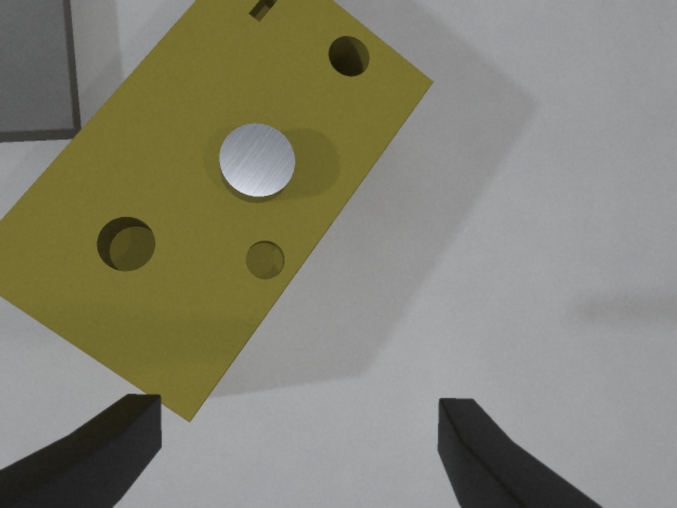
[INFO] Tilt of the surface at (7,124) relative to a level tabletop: 0°
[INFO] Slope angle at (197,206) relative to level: 0°
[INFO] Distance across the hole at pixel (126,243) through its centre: 2 centimeters
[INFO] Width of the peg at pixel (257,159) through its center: 3 centimeters
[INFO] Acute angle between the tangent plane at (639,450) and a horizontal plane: 0°
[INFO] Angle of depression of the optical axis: 76°
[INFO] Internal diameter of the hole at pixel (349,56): 2 centimeters
